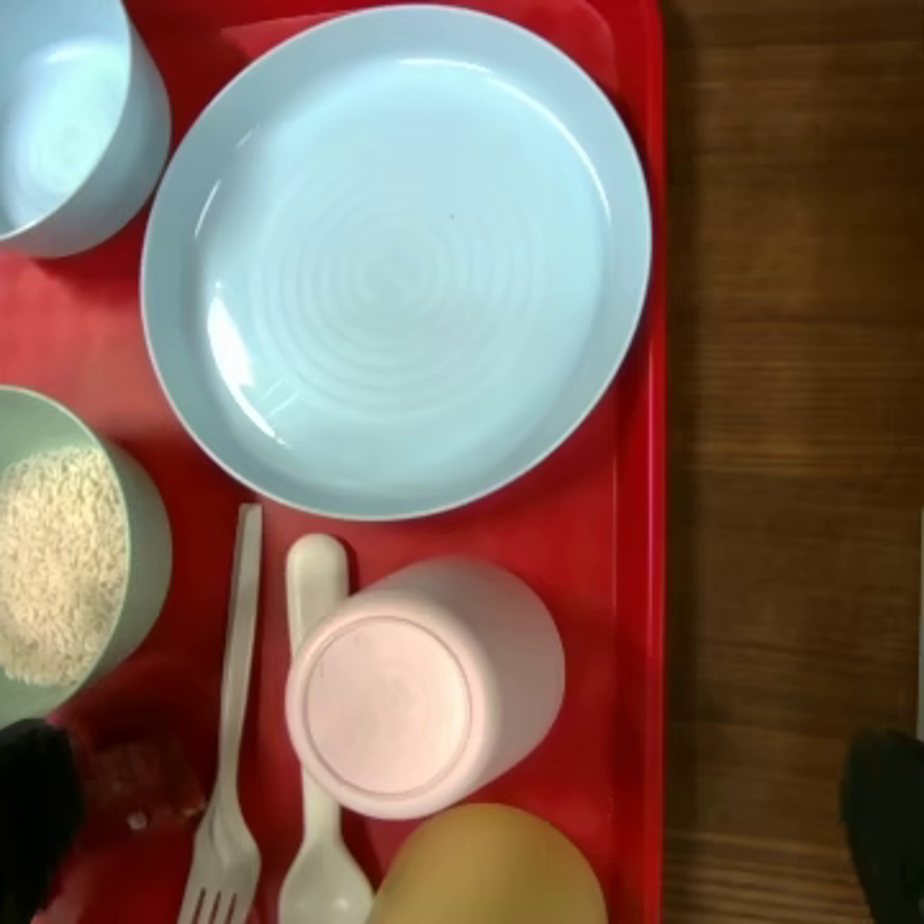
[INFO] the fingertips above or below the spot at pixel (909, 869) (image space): above
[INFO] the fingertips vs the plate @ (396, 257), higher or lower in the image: lower
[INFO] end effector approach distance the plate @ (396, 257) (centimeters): 24.1
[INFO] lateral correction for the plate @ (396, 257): left
